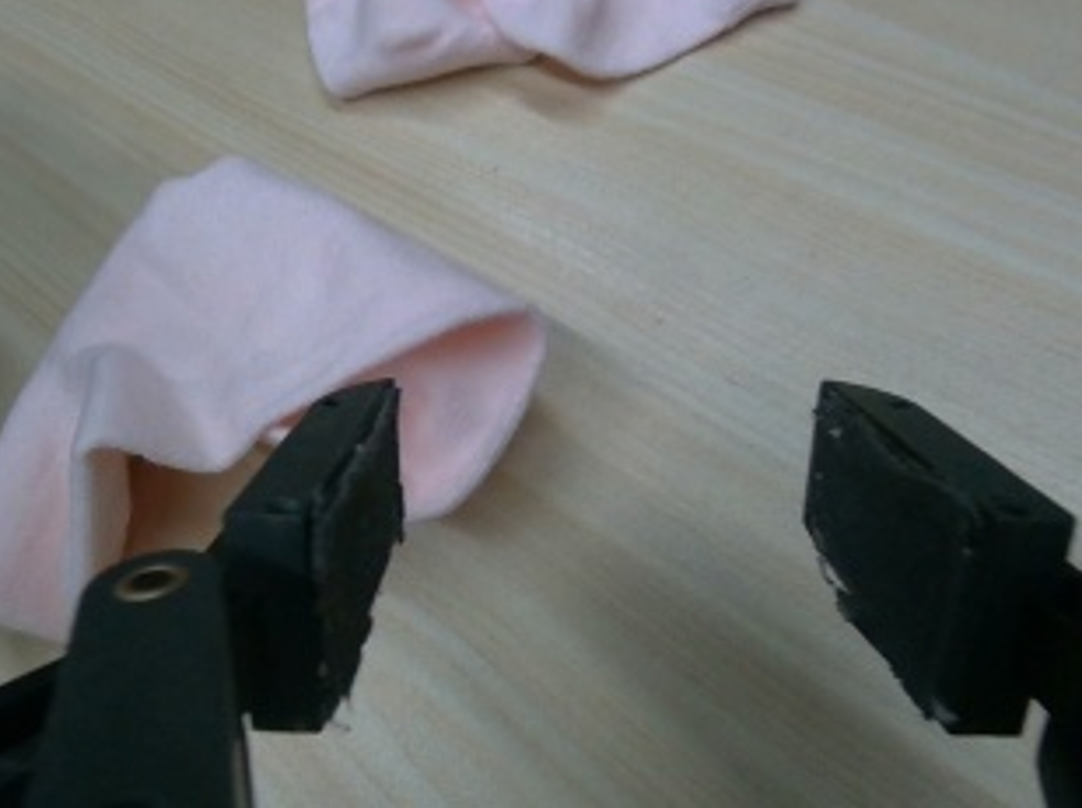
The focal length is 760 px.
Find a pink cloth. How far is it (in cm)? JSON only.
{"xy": [407, 26], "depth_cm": 17.6}
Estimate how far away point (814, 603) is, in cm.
12.2
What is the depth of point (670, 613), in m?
0.13
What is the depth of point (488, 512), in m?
0.14
